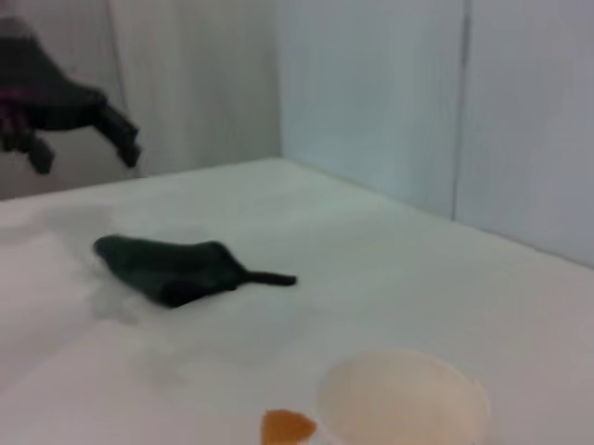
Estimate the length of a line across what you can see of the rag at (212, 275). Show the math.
True size ~ 16.7 cm
Endpoints: (110, 268), (296, 281)
Size in the image = sqrt((296 - 110)**2 + (281 - 268)**2) = 186 px
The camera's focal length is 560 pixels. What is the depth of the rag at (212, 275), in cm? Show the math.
Depth = focal length * true size / size in the image = 560 * 16.7 / 186 = 50.3 cm
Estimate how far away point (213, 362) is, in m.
0.393
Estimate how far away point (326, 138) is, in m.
0.824
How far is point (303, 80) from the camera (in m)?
0.840
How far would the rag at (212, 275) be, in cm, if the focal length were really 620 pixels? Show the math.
Depth = focal length * true size / size in the image = 620 * 16.7 / 186 = 55.7 cm
